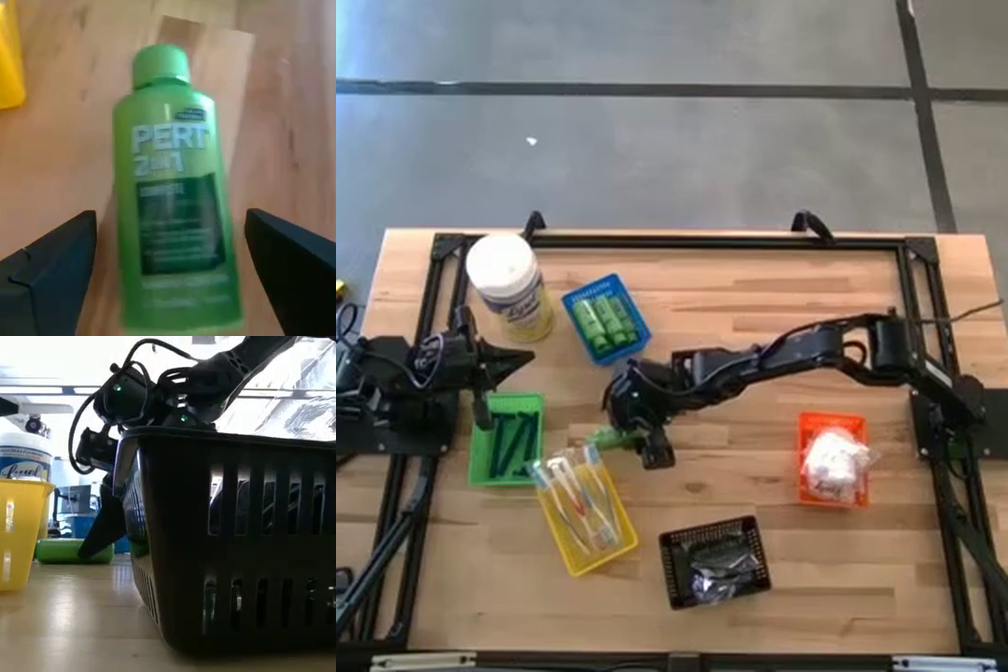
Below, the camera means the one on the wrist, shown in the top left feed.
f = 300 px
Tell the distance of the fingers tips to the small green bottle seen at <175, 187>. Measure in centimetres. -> It's 2.5 cm.
